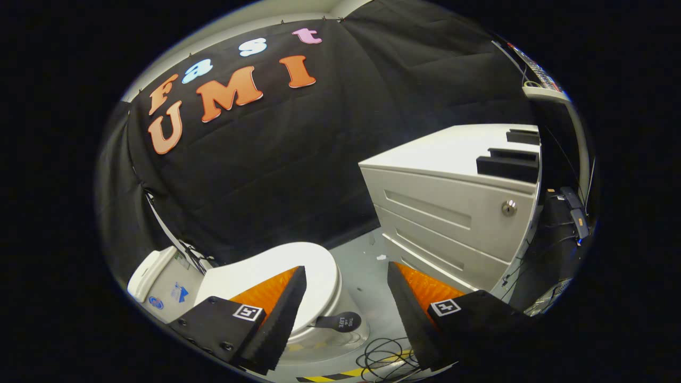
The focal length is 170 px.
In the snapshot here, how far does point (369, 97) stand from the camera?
0.88 m

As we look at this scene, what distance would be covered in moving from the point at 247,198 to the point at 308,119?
606 mm

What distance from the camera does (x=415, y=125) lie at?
1.02 m

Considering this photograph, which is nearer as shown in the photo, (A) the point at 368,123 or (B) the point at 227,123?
(B) the point at 227,123

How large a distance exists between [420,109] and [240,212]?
54.24 inches

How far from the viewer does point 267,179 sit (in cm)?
88.5

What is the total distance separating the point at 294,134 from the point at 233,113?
393 mm

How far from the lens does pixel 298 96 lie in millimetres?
764

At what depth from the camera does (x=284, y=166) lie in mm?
888

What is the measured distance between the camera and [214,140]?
69.6 centimetres

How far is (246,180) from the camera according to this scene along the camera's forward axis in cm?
84.5

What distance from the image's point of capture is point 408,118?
0.99 m

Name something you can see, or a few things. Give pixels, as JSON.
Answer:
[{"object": "drawer cabinet", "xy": [452, 213]}, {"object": "tank", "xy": [151, 274]}, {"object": "silver lock", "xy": [509, 207]}, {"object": "toilet lid", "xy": [315, 265]}, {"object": "floor", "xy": [362, 266]}]

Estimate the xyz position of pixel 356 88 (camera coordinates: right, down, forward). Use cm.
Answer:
(6.1, -74.3, 83.2)

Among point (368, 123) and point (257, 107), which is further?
point (368, 123)

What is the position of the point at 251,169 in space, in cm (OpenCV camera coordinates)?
(-51.1, -17.8, 83.5)

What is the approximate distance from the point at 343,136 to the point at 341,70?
1.638 feet
